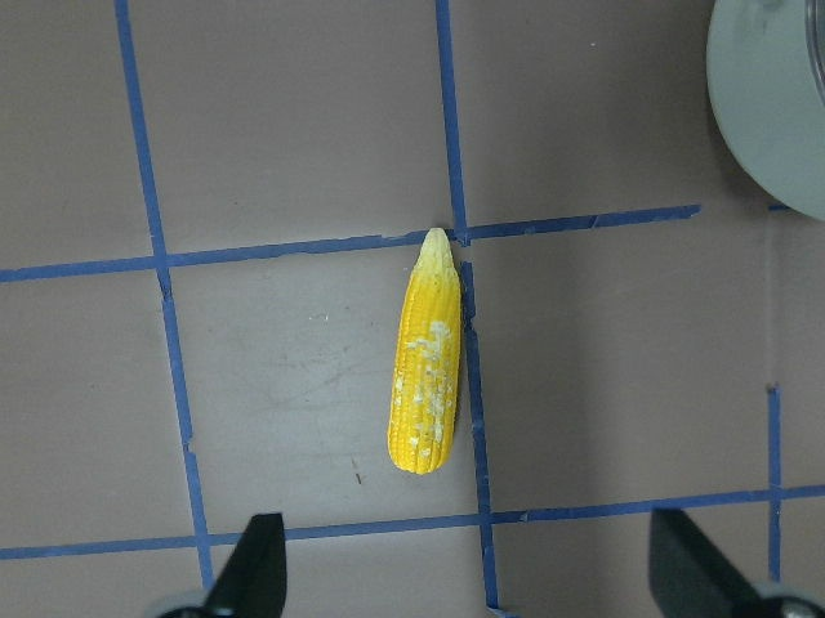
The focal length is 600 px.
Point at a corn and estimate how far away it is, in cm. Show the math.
Location: (426, 376)
Edge pixels: (417, 473), (439, 229)
Size in pixels = sqrt((439 - 417)**2 + (473 - 229)**2) = 245 px
Physical size ~ 18.6 cm
Distance = focal length * physical size / size in pixels = 600 * 18.6 / 245 = 45.6 cm
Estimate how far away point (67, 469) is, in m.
0.508
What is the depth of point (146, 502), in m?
0.512
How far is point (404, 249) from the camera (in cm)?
47.6
